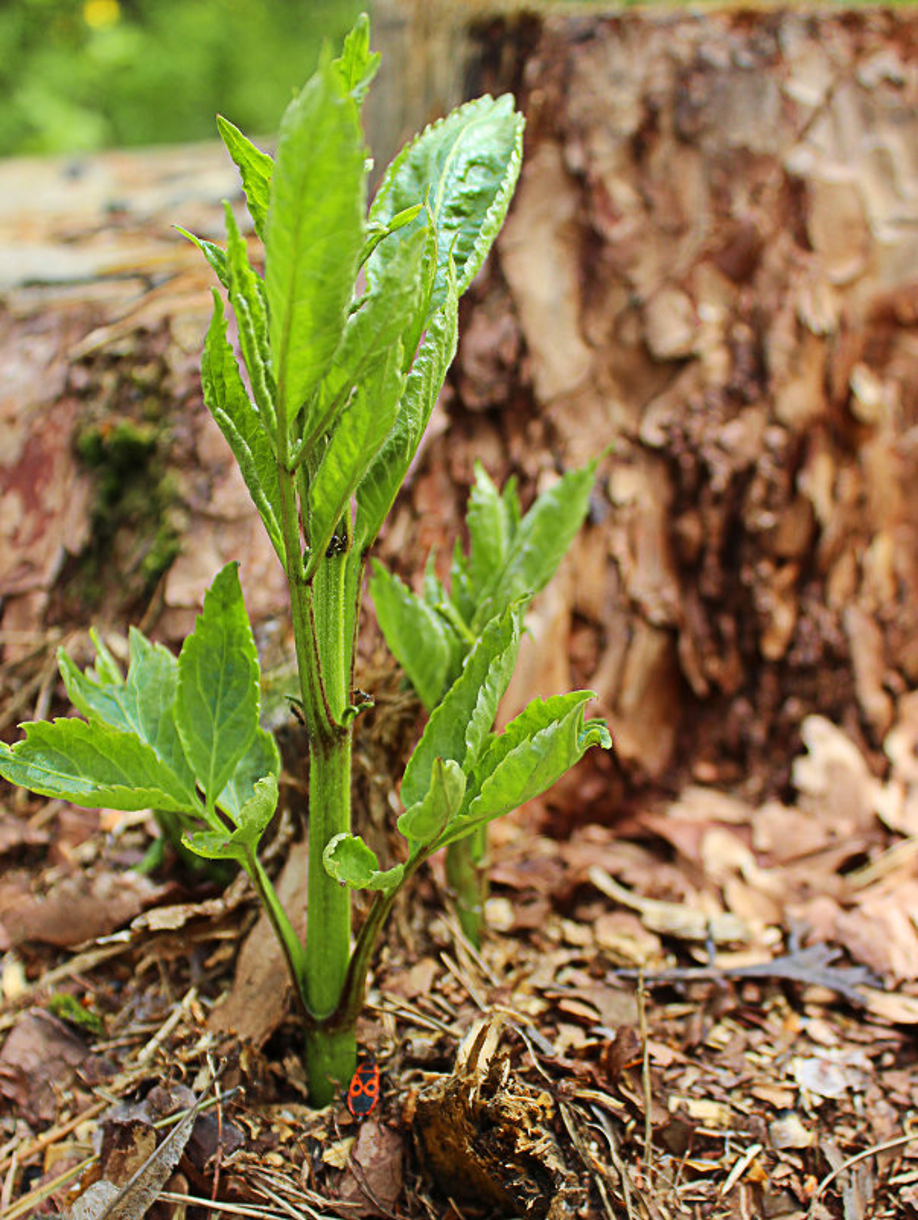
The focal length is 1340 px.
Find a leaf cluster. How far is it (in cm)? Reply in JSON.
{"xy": [474, 760], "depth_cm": 28.4}
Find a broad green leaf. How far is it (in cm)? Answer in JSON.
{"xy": [314, 233], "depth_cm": 23.9}
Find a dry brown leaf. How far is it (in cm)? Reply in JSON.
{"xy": [265, 963], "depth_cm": 34.4}
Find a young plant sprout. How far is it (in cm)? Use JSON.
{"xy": [466, 614], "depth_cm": 36.0}
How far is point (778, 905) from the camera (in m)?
0.411
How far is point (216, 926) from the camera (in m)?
0.356
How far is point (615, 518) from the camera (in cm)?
48.2
